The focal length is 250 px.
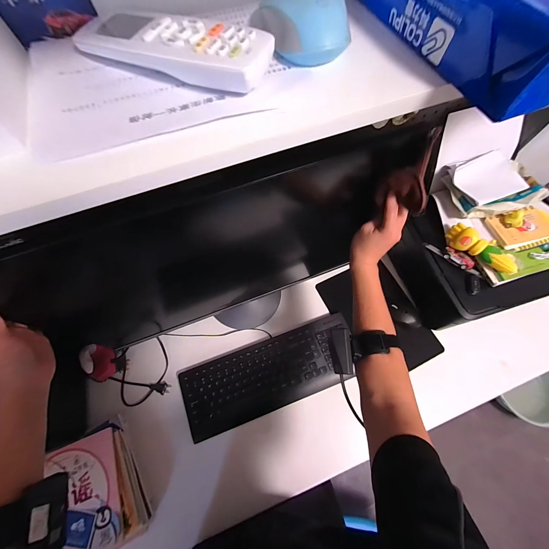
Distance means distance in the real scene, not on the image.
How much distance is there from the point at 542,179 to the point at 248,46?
196.7cm

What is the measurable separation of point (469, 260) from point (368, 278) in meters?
0.274

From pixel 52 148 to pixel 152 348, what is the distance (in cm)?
52.9

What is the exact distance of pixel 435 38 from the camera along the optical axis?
184mm

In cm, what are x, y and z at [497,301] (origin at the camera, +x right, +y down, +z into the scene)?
(47.7, 5.7, 53.2)

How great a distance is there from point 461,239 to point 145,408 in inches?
30.64

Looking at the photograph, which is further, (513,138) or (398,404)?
(513,138)

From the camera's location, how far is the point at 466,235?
0.515m

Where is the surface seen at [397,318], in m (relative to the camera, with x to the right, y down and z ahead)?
(0.308, 0.110, 0.624)

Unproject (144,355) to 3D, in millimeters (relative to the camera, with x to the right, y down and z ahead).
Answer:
(-314, 196, 601)

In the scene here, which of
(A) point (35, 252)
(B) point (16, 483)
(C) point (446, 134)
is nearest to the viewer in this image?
(B) point (16, 483)

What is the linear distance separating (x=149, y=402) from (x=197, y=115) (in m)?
0.610

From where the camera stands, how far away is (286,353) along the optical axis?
60.0cm

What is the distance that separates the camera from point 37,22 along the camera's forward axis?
20.4 centimetres

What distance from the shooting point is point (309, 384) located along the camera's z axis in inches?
22.82

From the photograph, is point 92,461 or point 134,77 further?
point 92,461

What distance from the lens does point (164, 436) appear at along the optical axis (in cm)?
55.8

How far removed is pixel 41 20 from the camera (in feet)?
0.667

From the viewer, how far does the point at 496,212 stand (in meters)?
0.527

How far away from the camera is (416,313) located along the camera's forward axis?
25.43 inches

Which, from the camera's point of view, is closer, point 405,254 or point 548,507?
point 405,254

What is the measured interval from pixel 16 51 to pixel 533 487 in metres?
1.928

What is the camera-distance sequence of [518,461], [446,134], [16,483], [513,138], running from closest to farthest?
[16,483] → [446,134] → [513,138] → [518,461]
